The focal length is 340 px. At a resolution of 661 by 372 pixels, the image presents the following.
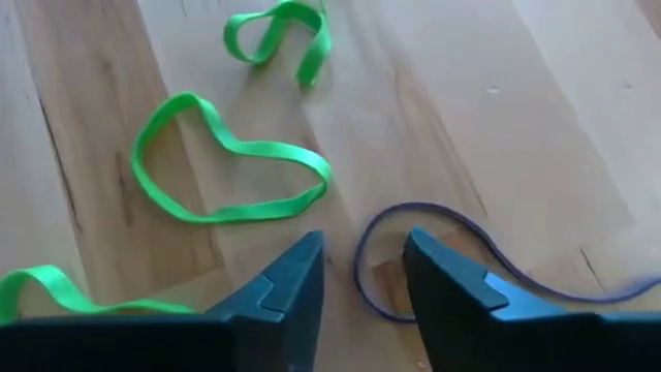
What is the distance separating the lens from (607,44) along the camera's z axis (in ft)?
0.410

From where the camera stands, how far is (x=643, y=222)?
11.3cm

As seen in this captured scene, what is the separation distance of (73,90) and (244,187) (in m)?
0.074

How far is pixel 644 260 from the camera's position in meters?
0.111

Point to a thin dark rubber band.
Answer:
(477, 229)

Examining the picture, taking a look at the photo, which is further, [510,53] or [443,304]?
[510,53]

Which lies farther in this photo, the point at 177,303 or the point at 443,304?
the point at 177,303

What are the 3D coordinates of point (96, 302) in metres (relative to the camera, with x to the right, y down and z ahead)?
(-0.078, 0.037, 0.107)

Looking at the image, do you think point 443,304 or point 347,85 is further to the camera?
point 347,85

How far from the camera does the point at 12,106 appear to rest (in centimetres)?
11.9

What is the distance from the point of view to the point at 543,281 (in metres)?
0.109

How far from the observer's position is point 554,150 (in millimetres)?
118

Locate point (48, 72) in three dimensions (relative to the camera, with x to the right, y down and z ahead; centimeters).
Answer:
(-10.6, -4.2, 12.2)

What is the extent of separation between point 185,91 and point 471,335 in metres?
0.118

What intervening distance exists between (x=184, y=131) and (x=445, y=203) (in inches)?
3.71

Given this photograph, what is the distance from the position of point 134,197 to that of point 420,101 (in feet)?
0.345

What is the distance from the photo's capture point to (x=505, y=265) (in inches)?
4.34

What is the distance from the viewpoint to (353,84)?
0.400 feet
